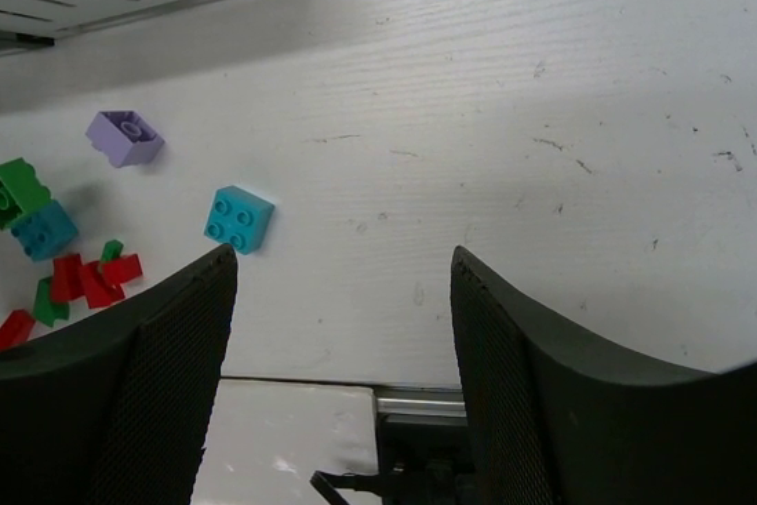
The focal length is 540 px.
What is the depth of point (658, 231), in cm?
28.4
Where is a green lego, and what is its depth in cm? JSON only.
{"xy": [13, 185], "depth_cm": 31.1}
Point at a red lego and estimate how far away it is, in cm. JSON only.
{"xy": [15, 330], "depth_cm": 40.7}
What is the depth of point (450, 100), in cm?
30.3
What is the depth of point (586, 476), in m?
0.062
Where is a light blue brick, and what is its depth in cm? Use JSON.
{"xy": [240, 215], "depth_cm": 32.9}
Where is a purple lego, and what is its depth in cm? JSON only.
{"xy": [120, 134], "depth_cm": 32.9}
